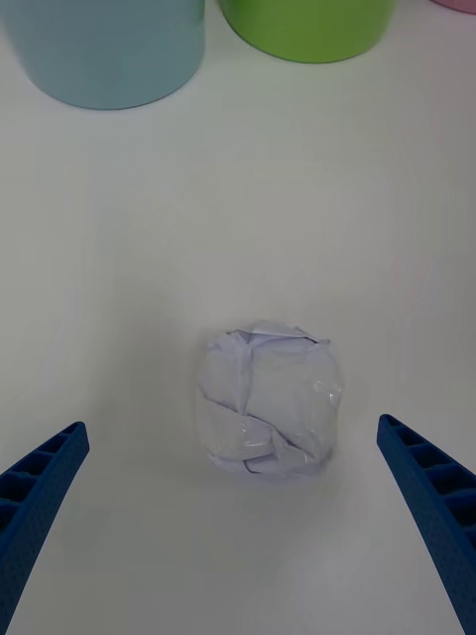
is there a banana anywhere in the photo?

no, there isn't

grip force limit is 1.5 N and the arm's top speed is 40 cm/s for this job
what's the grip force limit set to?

the grip force limit is 1.5 N.

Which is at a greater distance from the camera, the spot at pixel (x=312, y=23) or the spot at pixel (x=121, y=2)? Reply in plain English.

Between the spot at pixel (x=312, y=23) and the spot at pixel (x=121, y=2), the one lying at greater depth is the spot at pixel (x=312, y=23).

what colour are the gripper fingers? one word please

blue

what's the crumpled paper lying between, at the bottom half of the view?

the two gripper fingers

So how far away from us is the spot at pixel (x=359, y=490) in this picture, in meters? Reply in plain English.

The depth at the spot at pixel (x=359, y=490) is 0.199 m.

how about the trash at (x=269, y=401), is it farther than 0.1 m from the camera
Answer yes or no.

Yes

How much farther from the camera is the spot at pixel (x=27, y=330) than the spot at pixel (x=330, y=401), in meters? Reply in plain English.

In this image, the spot at pixel (x=27, y=330) is behind the spot at pixel (x=330, y=401) by roughly 0.057 m.

